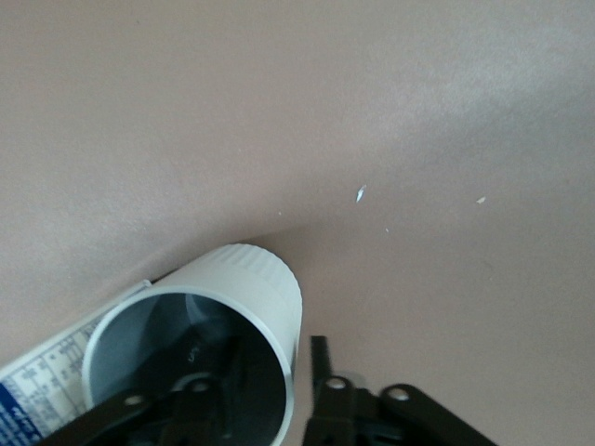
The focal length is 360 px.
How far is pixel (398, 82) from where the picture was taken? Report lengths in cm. 19.8 cm.
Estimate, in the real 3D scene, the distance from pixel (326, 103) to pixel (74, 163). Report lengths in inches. 6.2 in.
